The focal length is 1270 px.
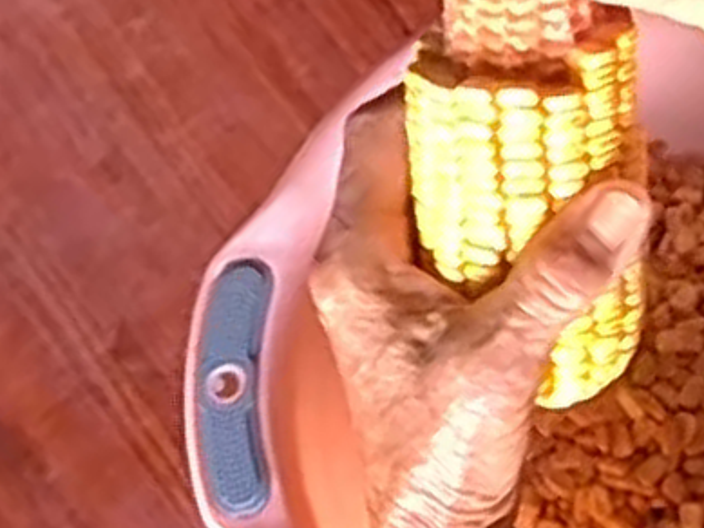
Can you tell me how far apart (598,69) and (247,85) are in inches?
12.09

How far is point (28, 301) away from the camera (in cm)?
56.3

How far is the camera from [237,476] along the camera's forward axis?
41.6cm

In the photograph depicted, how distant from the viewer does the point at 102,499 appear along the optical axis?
1.729 ft

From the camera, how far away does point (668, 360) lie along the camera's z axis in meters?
0.460

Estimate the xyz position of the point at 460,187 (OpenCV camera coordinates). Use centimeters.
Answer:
(2.7, -1.8, 30.9)

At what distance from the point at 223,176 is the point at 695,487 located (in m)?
0.245

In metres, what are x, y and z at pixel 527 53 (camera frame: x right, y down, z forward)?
(0.041, -0.048, 0.295)

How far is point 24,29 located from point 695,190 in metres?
0.309

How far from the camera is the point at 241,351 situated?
0.433 metres

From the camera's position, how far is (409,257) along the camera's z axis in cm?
33.1

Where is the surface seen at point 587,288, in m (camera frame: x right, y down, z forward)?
(0.055, 0.006, 0.295)

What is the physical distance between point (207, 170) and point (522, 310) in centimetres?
29.7

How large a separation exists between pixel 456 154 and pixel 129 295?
0.926ft

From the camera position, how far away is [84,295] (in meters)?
0.559

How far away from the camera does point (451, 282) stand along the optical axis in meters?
0.323

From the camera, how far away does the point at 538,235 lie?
0.302m
